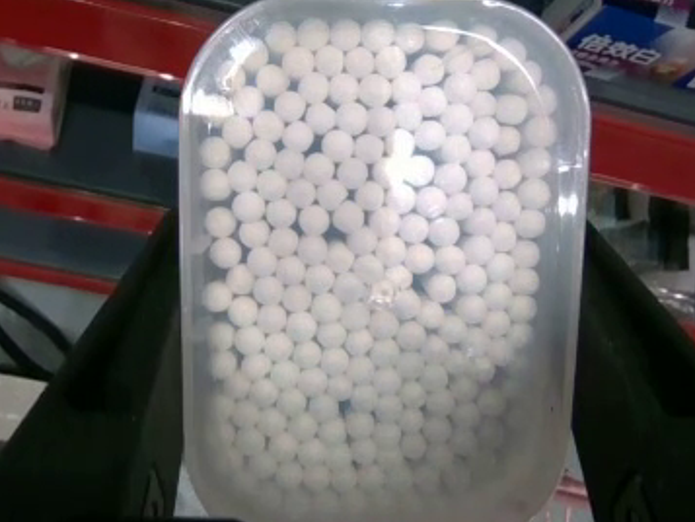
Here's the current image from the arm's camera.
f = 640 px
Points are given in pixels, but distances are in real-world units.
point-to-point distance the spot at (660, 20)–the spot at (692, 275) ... 57cm
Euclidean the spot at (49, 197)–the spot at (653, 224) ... 68cm
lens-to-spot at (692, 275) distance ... 78cm
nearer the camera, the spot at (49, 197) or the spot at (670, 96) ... The spot at (670, 96)
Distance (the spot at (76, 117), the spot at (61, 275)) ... 53cm
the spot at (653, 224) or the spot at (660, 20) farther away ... The spot at (653, 224)
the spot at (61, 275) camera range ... 114cm
